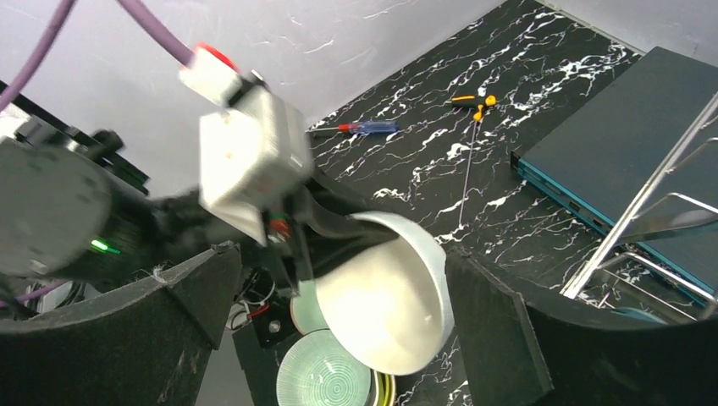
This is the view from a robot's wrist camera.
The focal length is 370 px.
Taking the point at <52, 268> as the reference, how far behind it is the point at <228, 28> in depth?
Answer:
44.0 cm
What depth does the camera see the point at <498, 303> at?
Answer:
9.4 cm
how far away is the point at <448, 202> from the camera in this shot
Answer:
60.1 cm
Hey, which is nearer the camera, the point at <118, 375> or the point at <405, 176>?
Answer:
The point at <118, 375>
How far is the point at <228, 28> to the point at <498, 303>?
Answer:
63.3 cm
